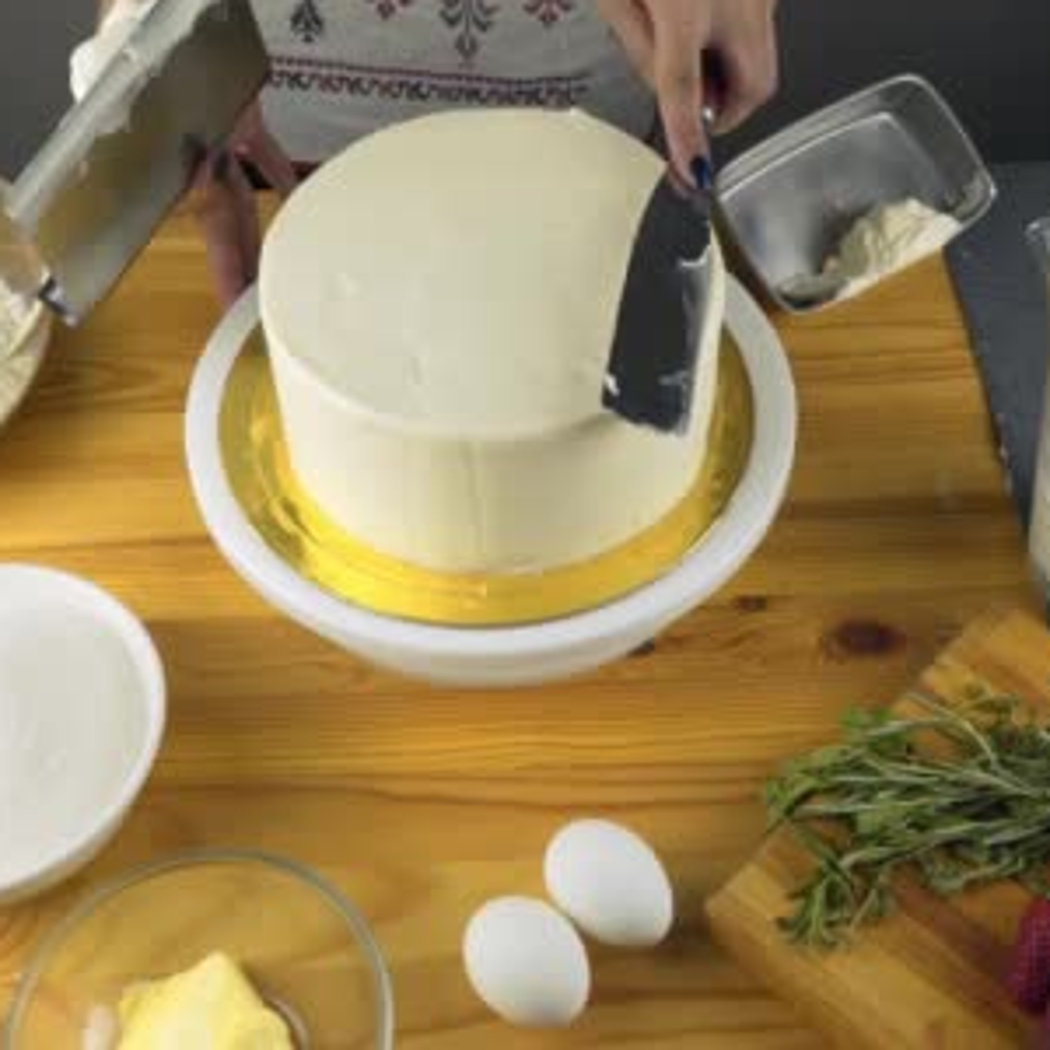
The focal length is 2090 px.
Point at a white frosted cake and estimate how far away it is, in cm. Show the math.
Position in the image: (470, 341)
Edges: (432, 117), (512, 568)
Apparent size = √((512 - 432)² + (568 - 117)²) = 458 px
Real size ≈ 18.8 cm
Depth = focal length · real size / apparent size = 2090 · 18.8 / 458 = 85.8 cm
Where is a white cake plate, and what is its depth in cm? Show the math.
Position in the image: (505, 642)
Edges: (225, 558), (778, 509)
Apparent size = √((778 - 225)² + (558 - 509)²) = 555 px
Real size ≈ 23.2 cm
Depth = focal length · real size / apparent size = 2090 · 23.2 / 555 = 87.4 cm
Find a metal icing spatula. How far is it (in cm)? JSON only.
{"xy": [141, 134], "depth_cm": 88.8}
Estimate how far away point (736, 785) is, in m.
0.90
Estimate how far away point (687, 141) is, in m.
0.92
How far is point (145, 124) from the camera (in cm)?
88.7
